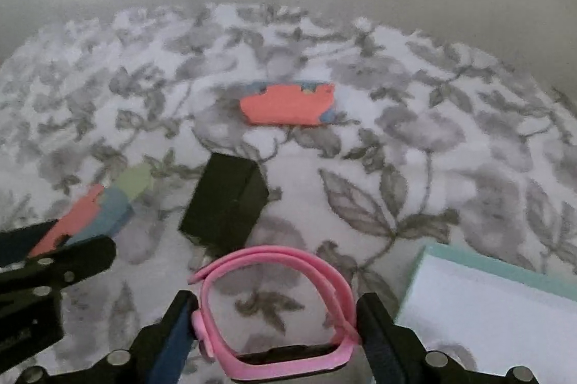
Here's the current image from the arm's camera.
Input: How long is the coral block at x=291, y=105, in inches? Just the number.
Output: 2.7
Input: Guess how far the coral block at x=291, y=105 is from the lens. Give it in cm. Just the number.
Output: 22.1
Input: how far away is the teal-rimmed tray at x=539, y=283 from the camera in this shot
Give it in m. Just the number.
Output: 0.132
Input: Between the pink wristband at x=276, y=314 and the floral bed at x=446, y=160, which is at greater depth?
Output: floral bed
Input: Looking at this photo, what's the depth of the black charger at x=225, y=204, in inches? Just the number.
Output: 6.6
